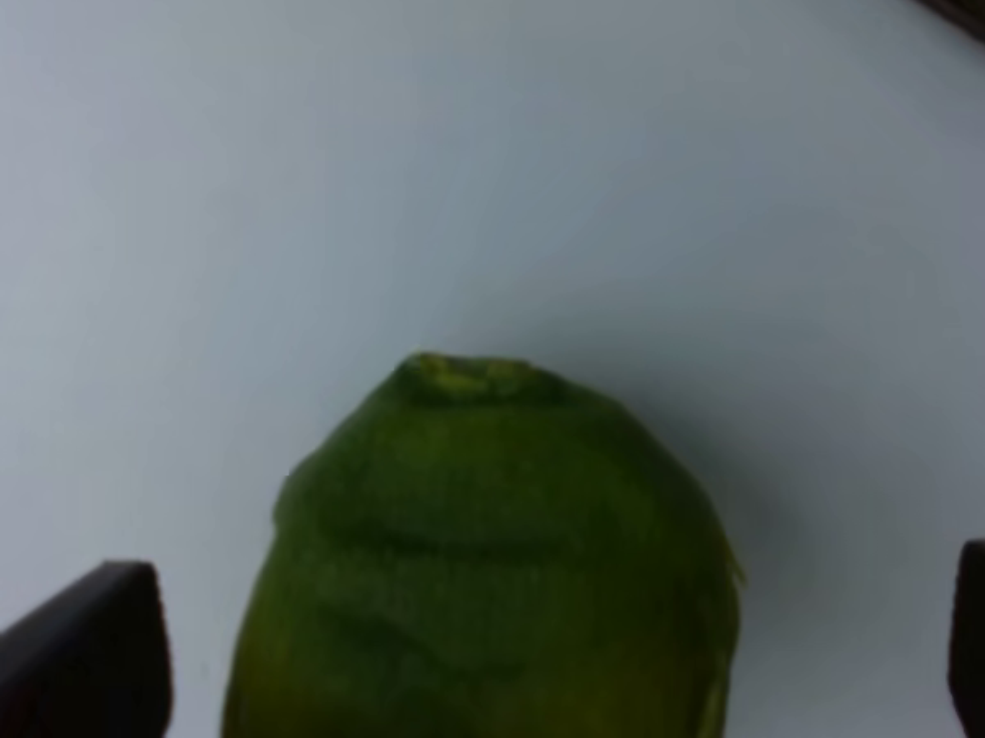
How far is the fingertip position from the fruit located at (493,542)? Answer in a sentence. The Euclidean distance from the gripper fingertips to the fruit located at (493,542) is 0.8 in.
